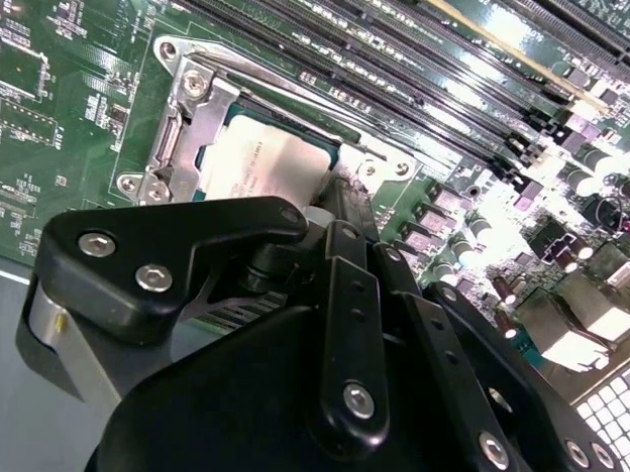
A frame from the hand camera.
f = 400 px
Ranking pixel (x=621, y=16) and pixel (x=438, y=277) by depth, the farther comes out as pixel (x=438, y=277).
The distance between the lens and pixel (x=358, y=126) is 15cm.
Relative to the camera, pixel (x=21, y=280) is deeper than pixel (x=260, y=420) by 12cm.
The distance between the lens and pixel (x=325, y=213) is 14cm.
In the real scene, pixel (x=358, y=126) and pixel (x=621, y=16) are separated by 9cm, point to point.
